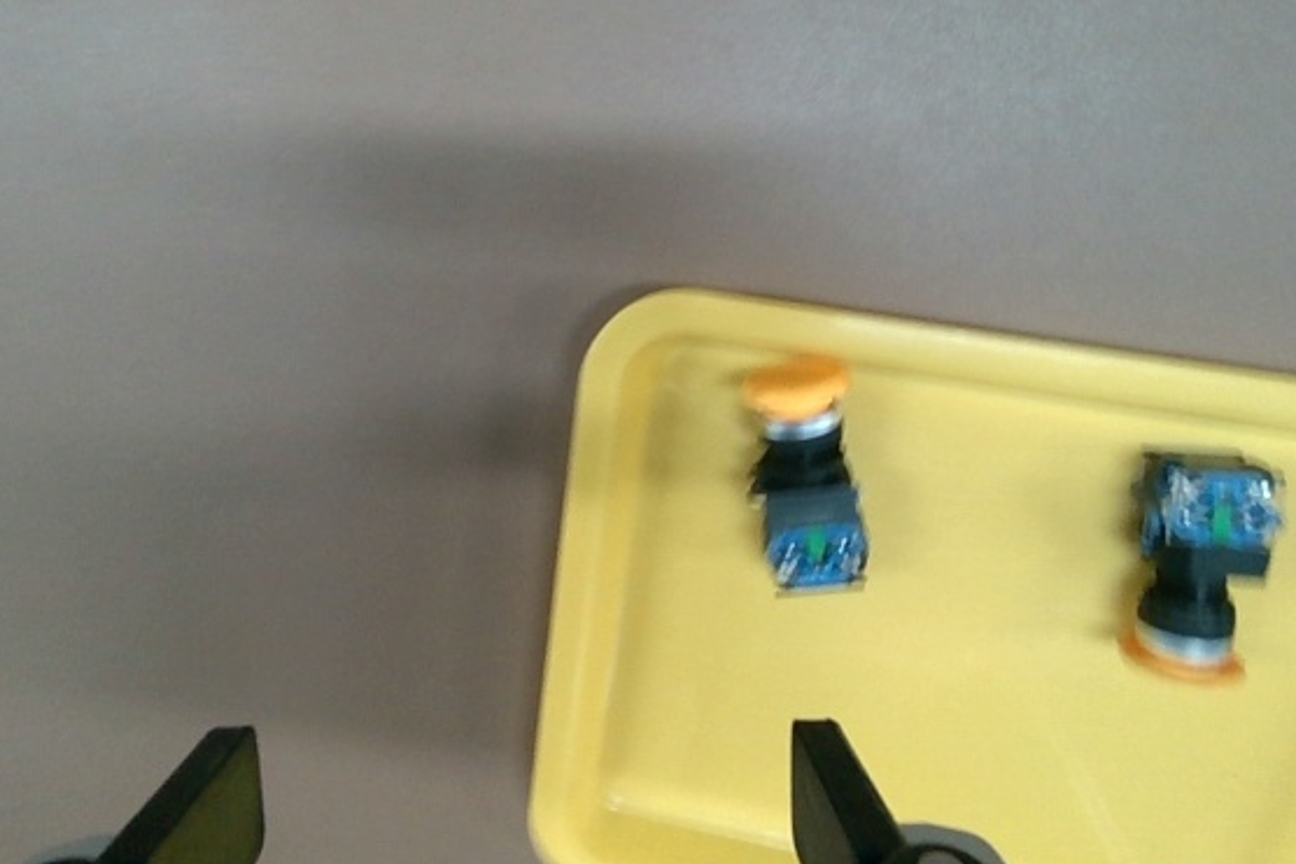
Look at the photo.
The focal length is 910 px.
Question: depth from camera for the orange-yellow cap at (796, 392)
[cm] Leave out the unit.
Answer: 30.9

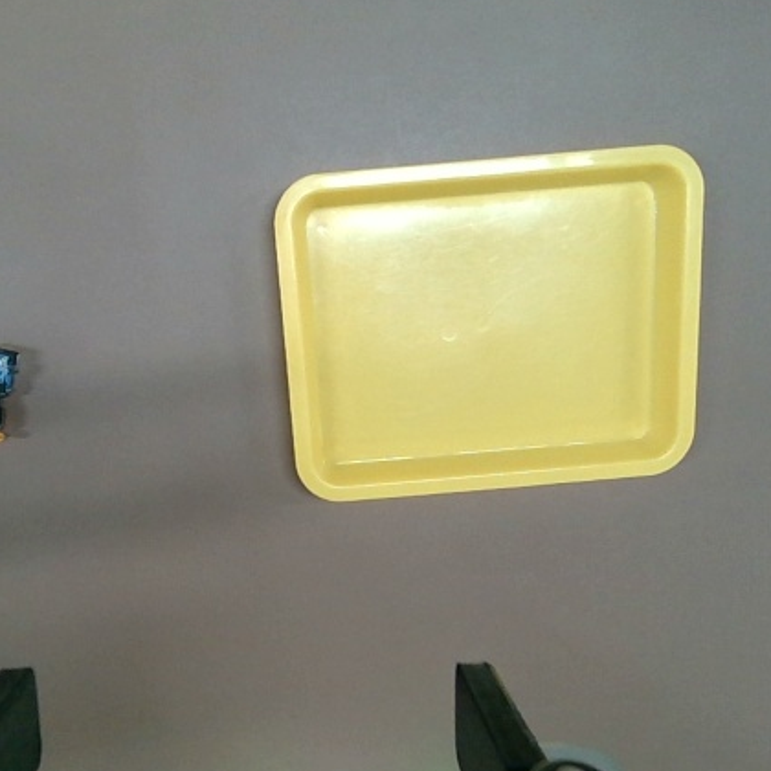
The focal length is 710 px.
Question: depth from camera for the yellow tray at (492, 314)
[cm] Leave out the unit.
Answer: 59.0

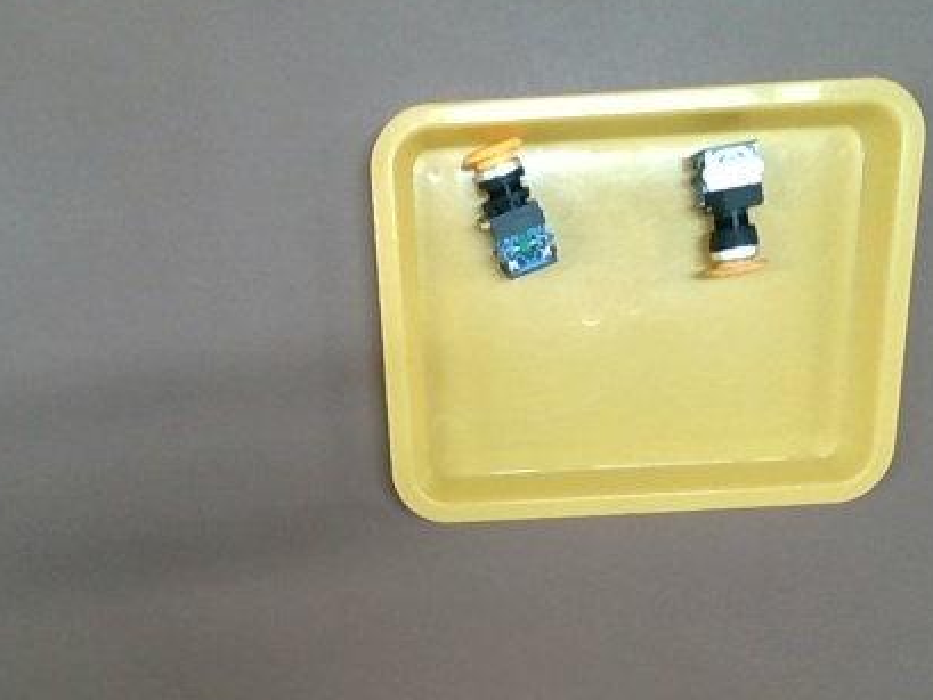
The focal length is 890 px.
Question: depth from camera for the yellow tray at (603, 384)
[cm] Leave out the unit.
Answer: 59.7

